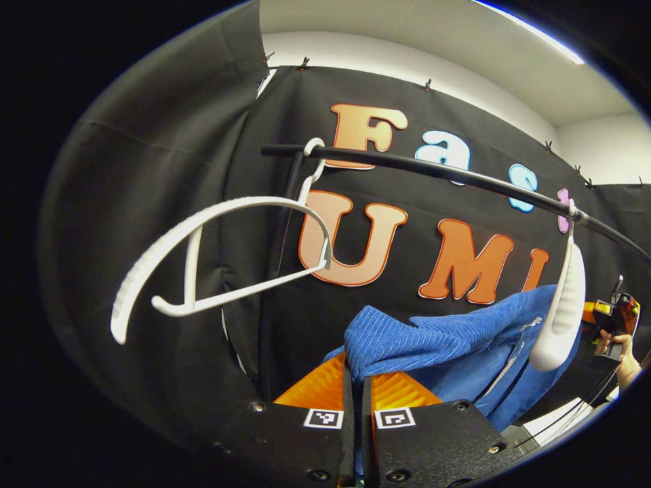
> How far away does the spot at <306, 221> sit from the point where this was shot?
68.0cm.
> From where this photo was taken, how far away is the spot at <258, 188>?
69.1cm.
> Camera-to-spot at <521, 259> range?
60.7cm.
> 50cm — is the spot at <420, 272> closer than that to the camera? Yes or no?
No.
